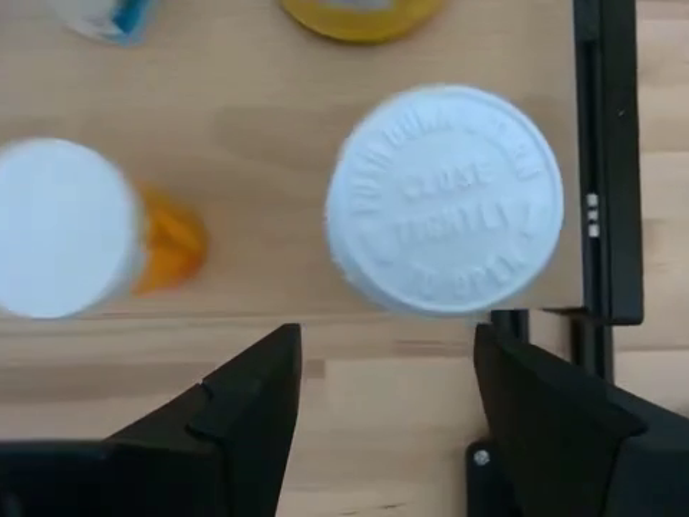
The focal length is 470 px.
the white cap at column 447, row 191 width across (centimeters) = 5
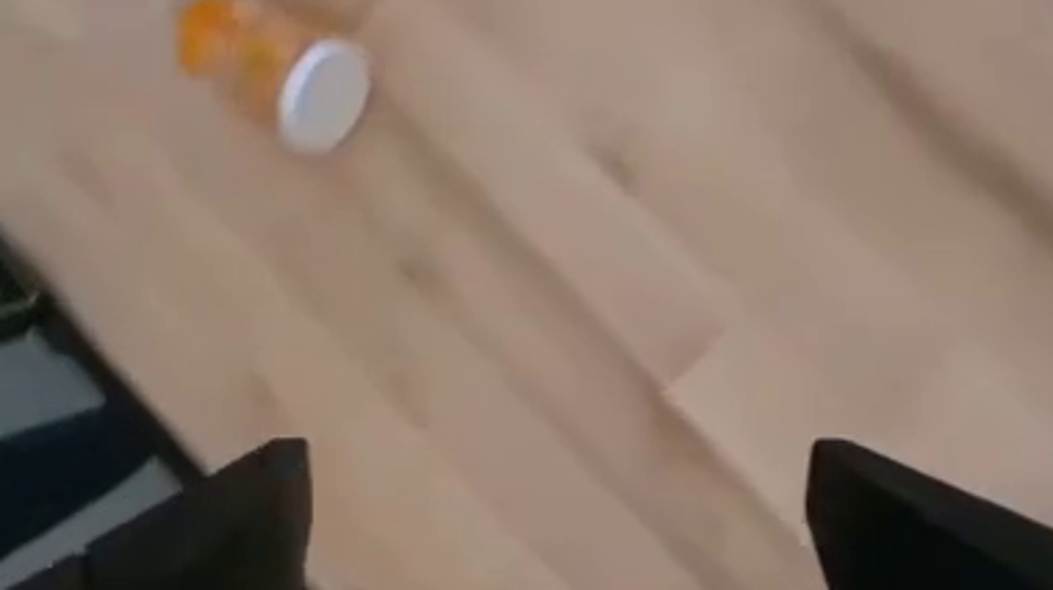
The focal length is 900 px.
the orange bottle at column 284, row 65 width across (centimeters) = 4
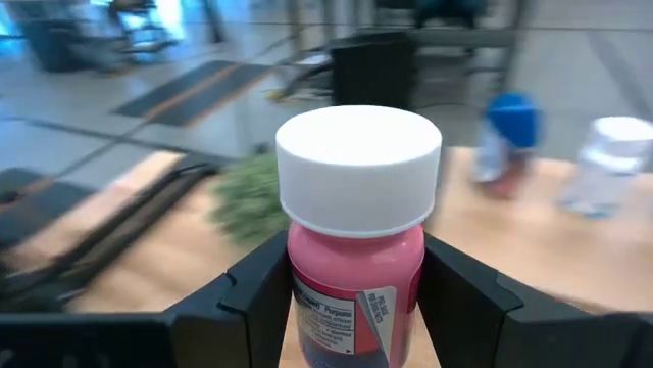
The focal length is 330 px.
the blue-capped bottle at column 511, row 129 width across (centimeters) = 5
